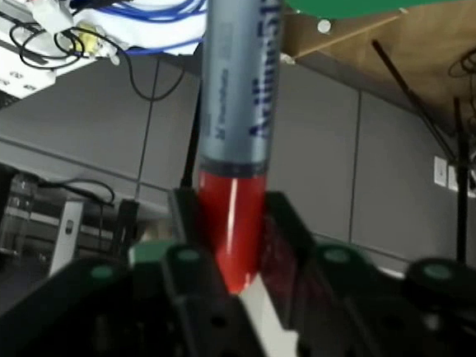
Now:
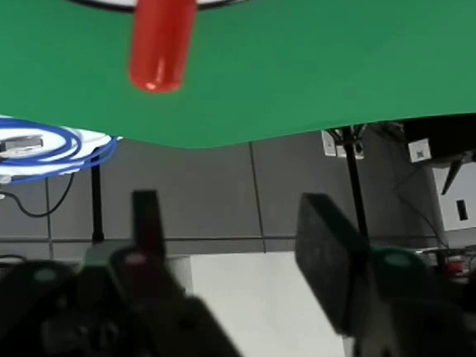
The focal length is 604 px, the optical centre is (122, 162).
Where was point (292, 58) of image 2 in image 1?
out of view
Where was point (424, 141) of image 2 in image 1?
out of view
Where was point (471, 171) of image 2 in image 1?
out of view
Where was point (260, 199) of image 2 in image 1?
[355, 204]
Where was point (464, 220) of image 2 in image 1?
out of view
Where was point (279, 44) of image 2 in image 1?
out of view
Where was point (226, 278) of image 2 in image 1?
hidden
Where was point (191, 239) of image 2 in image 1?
hidden
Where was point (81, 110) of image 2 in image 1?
out of view
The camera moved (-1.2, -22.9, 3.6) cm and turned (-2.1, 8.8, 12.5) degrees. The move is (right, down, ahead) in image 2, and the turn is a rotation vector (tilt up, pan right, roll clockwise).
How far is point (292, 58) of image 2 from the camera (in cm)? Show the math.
Match in image 1: out of view, so can't triangulate
Depth by eye ≈ 45.5 cm
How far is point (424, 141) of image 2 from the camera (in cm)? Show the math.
Match in image 1: out of view, so can't triangulate
Depth by eye ≈ 232.3 cm
